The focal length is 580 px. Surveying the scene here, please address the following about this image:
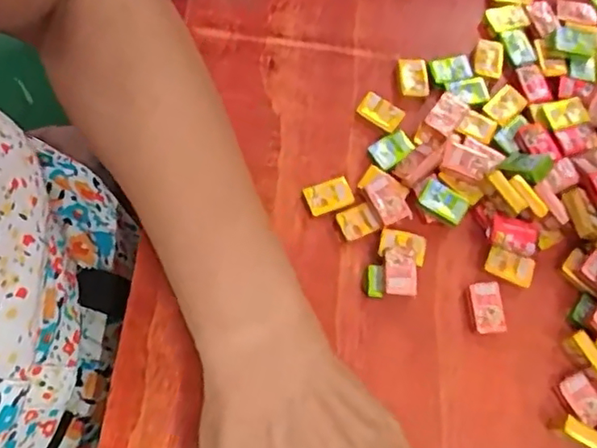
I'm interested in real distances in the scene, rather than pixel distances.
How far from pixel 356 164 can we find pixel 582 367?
162mm

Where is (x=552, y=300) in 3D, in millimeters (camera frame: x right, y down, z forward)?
(139, 42, 316)

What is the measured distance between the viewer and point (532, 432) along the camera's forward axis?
0.30 m

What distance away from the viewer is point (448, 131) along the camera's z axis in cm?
33.4

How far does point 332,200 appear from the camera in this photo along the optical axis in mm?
318

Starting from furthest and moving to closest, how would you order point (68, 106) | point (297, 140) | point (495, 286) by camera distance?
point (297, 140) > point (495, 286) > point (68, 106)

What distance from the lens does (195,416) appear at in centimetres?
28.8

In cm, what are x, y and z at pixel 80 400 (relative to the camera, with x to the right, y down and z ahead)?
(-12.3, 9.9, 32.3)

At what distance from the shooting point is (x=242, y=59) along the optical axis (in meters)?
0.35

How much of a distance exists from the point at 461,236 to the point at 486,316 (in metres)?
0.05

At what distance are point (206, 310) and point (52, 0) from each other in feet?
0.49

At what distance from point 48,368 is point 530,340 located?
24.7 centimetres

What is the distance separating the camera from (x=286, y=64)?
0.35 m

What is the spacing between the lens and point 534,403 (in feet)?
0.98

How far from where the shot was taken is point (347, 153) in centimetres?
33.7

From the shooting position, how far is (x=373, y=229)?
1.037ft

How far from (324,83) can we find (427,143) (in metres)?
0.07

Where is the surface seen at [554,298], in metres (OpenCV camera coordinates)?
(0.141, 0.041, 0.317)

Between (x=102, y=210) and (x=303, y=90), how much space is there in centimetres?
15.9

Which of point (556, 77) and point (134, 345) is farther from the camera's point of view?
point (556, 77)

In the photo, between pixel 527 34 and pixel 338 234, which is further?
pixel 527 34

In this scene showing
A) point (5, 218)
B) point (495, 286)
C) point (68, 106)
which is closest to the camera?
point (5, 218)
